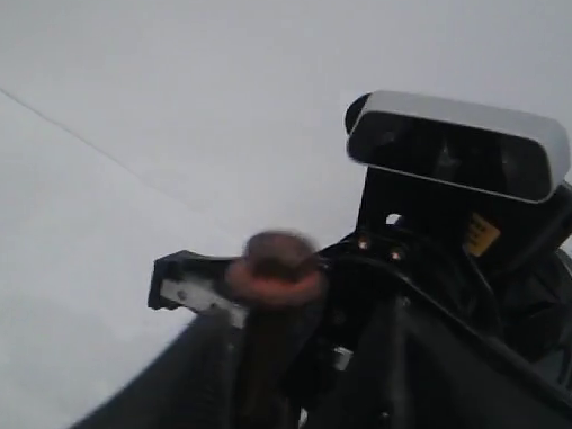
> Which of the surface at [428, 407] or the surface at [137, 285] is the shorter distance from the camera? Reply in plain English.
Measured from the camera, the closer of the surface at [428, 407] and the surface at [137, 285] is the surface at [428, 407].
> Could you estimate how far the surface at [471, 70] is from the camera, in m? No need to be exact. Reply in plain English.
From the viewpoint of this photo, the surface at [471, 70] is 0.60 meters away.
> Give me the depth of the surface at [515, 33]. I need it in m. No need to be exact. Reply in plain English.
In this image, the depth of the surface at [515, 33] is roughly 0.58 meters.
